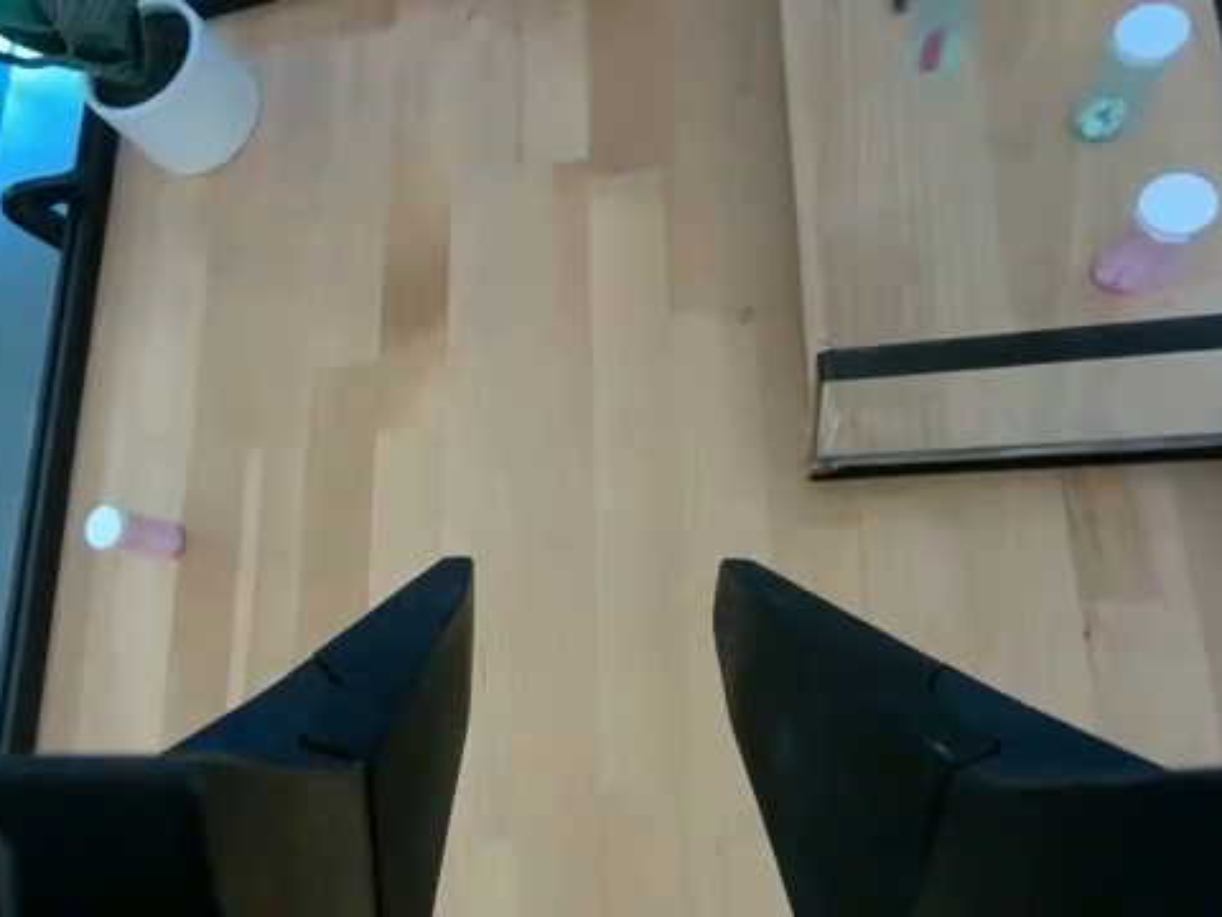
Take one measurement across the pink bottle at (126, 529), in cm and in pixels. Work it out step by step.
Actual size ≈ 6.2 cm
Endpoints: (85, 524), (183, 538)
Apparent size = √((183 − 85)² + (538 − 524)²) = 99 px
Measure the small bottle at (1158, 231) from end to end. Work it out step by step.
Actual size ≈ 6.2 cm
Endpoints: (1112, 294), (1201, 176)
Apparent size = √((1201 − 1112)² + (294 − 176)²) = 148 px
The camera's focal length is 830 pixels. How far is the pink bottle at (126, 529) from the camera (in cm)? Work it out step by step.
Depth = focal length × actual size / apparent size = 830 × 6.2 / 99 = 52.0 cm
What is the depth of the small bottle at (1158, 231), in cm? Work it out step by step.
Depth = focal length × actual size / apparent size = 830 × 6.2 / 148 = 34.8 cm
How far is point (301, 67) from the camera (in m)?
0.62
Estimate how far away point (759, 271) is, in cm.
47.8
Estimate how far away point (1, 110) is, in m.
2.00
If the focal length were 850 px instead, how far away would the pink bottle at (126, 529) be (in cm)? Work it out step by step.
Depth = focal length × actual size / apparent size = 850 × 6.2 / 99 = 53.2 cm
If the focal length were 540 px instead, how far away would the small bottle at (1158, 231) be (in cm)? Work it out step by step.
Depth = focal length × actual size / apparent size = 540 × 6.2 / 148 = 22.6 cm
